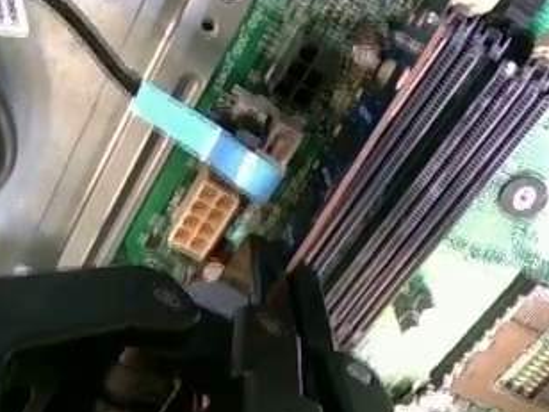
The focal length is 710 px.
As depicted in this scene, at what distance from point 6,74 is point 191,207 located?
2.36 inches

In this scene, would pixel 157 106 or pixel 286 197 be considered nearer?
pixel 157 106

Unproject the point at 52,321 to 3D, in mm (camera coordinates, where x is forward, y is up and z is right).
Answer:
(85, -14, -27)

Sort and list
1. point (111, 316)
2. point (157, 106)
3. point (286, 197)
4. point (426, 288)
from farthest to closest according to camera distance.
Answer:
point (426, 288), point (286, 197), point (157, 106), point (111, 316)

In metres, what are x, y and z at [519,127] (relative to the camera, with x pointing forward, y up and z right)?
(0.151, 0.016, 0.051)

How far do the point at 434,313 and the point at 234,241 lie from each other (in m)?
0.06

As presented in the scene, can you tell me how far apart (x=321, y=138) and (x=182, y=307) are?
7.5 cm

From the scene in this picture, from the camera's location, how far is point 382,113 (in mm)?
149

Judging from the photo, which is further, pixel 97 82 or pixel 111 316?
pixel 97 82

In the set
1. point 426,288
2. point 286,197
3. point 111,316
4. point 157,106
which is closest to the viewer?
point 111,316

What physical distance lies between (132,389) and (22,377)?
0.02 meters

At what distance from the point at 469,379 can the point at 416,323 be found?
2.6cm

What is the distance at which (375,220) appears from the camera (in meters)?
0.16

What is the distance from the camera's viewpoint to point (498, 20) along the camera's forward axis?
14.7 cm

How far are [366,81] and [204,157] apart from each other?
0.133 ft

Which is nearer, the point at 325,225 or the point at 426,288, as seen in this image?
the point at 325,225

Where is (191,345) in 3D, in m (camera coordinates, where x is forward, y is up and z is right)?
(0.103, -0.021, -0.012)

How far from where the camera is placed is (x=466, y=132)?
0.494 feet

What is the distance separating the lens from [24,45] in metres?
0.17

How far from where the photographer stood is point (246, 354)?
97 millimetres

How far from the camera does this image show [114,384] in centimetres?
9.6

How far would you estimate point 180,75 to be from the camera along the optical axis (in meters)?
0.17

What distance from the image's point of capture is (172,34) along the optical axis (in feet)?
0.56
